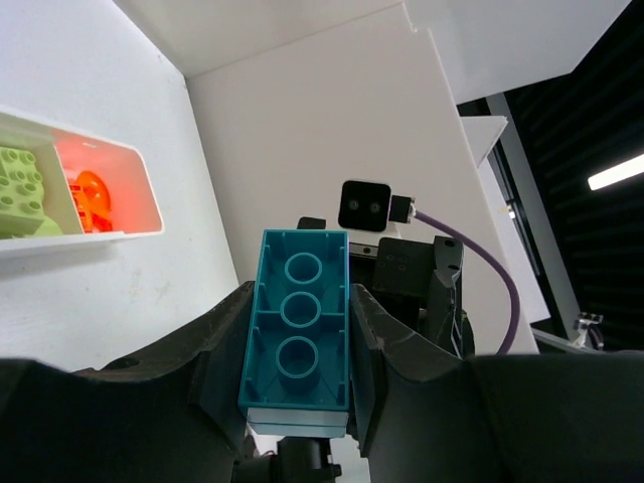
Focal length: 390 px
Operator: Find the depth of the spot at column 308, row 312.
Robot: 14 centimetres.
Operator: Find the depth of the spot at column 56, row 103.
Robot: 41 centimetres.
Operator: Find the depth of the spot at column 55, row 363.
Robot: 31 centimetres.
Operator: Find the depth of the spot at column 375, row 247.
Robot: 31 centimetres.
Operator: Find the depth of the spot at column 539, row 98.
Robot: 323 centimetres.
